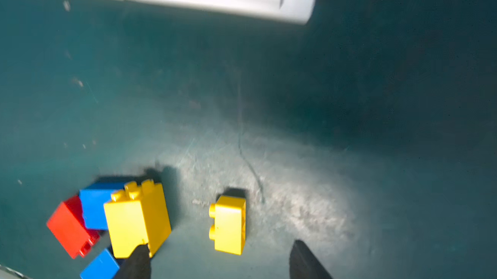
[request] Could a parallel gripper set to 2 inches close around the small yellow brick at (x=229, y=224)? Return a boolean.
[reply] true
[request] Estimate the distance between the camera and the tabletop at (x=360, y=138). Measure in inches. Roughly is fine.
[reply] 6 inches
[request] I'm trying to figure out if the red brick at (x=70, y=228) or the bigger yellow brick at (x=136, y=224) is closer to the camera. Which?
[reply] the bigger yellow brick
